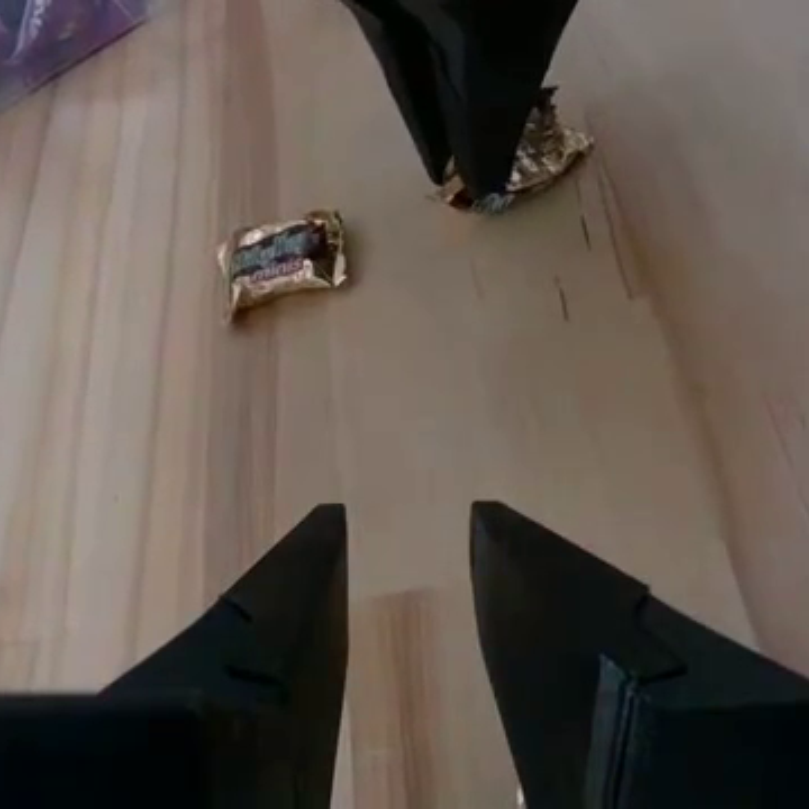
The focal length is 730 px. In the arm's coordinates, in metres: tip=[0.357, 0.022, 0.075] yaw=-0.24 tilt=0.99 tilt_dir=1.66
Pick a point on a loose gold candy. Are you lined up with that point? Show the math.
Loose gold candy: at (286, 257)
Where the gripper would land, going straight down: (524, 652)
Gap right in the picture ≈ -0.057 m
Gap up in the picture ≈ 0.131 m
Picture right, in the arm's axes = (cos(yaw), sin(yaw)) = (cos(-0.24), sin(-0.24)) = (0.971, -0.238)
Picture up, in the arm's axes = (-sin(yaw), cos(yaw)) = (0.238, 0.971)
Move = gap right × picture right + gap up × picture up = -0.057 × (0.971, -0.238) + 0.131 × (0.238, 0.971) = (-0.024, 0.141) m
New position = tip + move = (0.357, 0.022) + (-0.024, 0.141) = (0.333, 0.163) m
Length of the move = √((-0.024)² + 0.141²) = 0.143 m
Lined up (within 0.02 m)? 0.143 ≥ 0.02, so no
